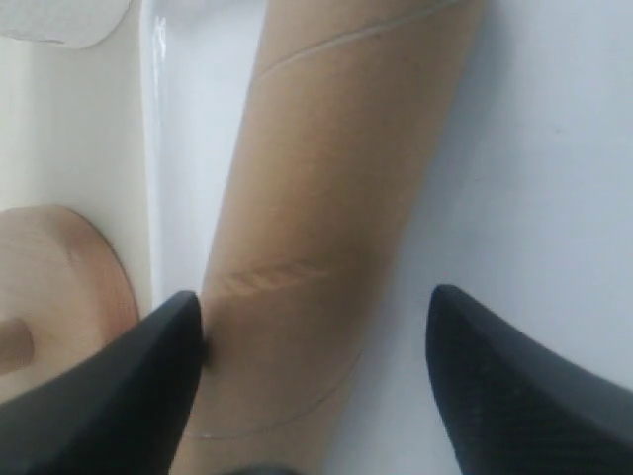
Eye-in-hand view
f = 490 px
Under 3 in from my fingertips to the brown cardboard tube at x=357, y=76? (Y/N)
Y.
